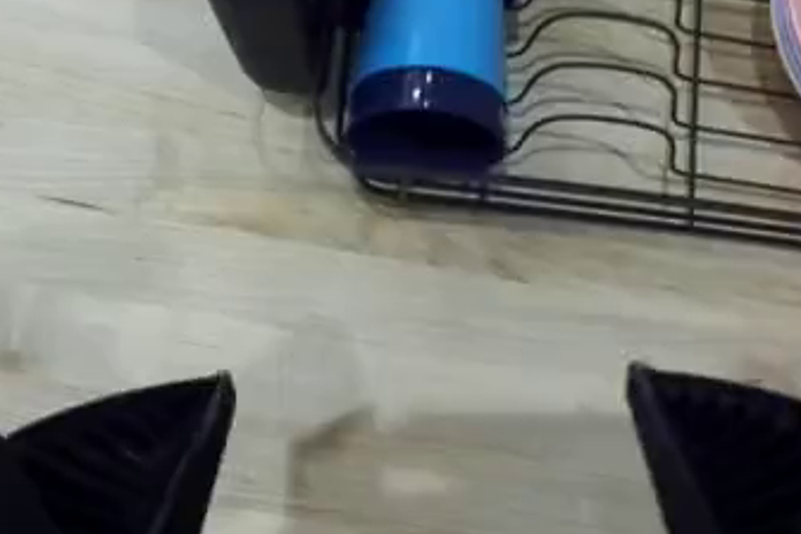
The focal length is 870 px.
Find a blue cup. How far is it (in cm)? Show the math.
Position in the image: (425, 84)
Opposite edges: (358, 57), (504, 57)
Size in pixels = 504 − 358 = 146 px
Physical size ≈ 6.5 cm
Distance = focal length × physical size ÷ size in pixels = 870 × 6.5 ÷ 146 = 38.7 cm
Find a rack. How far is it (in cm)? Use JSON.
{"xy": [671, 141], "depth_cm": 47.7}
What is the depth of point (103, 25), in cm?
46.6
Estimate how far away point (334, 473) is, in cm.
43.3
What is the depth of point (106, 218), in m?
0.447
